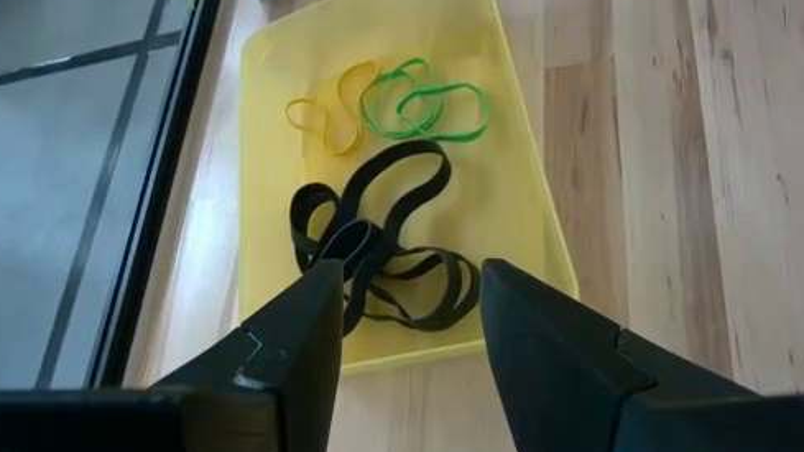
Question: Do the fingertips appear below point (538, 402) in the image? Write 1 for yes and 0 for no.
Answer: 0

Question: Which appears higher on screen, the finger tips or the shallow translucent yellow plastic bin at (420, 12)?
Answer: the shallow translucent yellow plastic bin at (420, 12)

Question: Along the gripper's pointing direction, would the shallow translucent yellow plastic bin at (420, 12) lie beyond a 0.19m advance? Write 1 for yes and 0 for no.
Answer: 1

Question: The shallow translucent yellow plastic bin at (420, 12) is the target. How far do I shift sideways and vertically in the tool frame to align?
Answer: right 0.022m and up 0.049m

